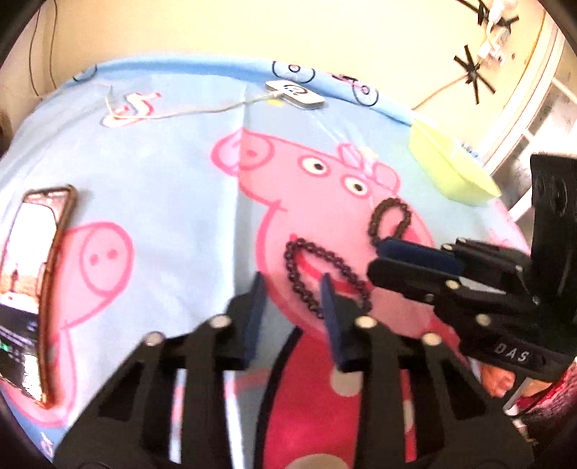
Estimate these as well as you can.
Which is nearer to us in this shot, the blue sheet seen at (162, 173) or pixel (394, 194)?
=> Going with the blue sheet seen at (162, 173).
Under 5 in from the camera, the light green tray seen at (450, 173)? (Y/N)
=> N
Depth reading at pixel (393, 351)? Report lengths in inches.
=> I'd estimate 2.4 in.
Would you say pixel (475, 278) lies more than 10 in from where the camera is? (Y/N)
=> N
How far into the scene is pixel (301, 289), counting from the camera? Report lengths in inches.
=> About 5.2 in from the camera.
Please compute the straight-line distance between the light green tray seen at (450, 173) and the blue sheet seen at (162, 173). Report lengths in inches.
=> Around 13.5 in, point to point.
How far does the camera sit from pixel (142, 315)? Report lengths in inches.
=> The depth is 3.7 in.
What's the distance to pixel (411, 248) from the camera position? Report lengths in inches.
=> It's 4.8 in away.
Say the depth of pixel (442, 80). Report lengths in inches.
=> Somewhere near 14.6 in.
